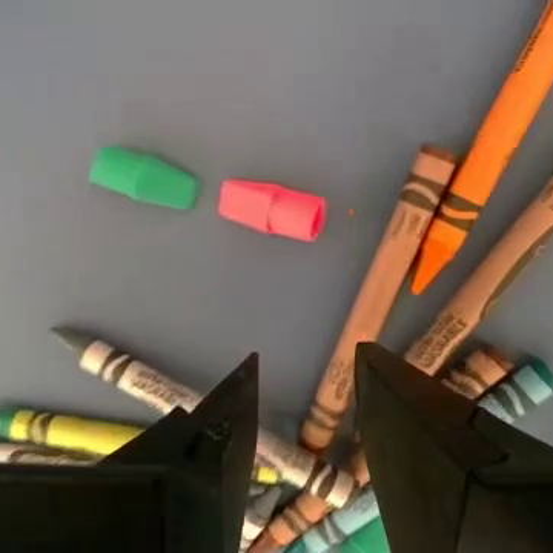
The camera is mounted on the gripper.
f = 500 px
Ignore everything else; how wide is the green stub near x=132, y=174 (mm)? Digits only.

11

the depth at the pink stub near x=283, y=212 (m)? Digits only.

0.114

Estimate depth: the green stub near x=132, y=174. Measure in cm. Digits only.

11.5

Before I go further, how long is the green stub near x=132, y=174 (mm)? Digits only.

25

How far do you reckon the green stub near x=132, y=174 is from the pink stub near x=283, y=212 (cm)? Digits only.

3.6

